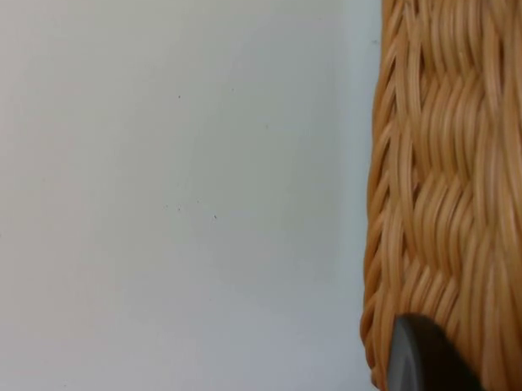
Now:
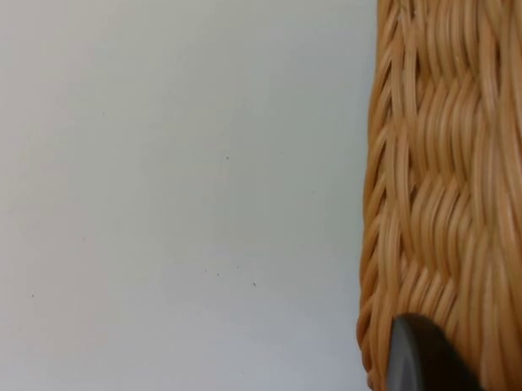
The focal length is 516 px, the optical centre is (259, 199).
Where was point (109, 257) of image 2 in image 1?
[75, 200]
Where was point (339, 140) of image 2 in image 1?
[291, 79]
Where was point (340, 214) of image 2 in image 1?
[298, 150]
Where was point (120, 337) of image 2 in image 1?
[94, 274]
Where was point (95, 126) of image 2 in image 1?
[49, 74]
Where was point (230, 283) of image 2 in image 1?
[196, 219]
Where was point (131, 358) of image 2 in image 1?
[106, 293]
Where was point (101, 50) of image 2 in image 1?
out of view
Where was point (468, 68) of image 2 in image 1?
moved
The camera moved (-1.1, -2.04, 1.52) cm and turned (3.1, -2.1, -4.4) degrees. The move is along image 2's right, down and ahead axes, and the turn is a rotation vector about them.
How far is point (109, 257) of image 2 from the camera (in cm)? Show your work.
Same point in image 1: (75, 200)
Lens distortion: small
Without the rotation = (75, 200) rotated by (-3.1, 2.1, 4.4) degrees = (95, 214)
Shift in y = 214 - 257 = -43 px
Pixels from centre = 214 - 199 = 15 px
Depth = (focal length · move down - pixels from centre · move ahead) / shift = (516 · (-2.04) - 15 · 1.52) / (-43) = (-1052.64 - 22.8) / (-43) = -1075.44 / (-43) = 25.0 cm
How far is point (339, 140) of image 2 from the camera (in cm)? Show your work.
Same point in image 1: (291, 79)
Lens distortion: small
Without the rotation = (291, 79) rotated by (-3.1, 2.1, 4.4) degrees = (318, 111)
Shift in y = 111 - 140 = -29 px
Pixels from centre = 111 - 199 = -88 px
Depth = (focal length · move down - pixels from centre · move ahead) / shift = (516 · (-2.04) - (-88) · 1.52) / (-29) = (-1052.64 - (-133.76)) / (-29) = -918.88 / (-29) = 31.7 cm
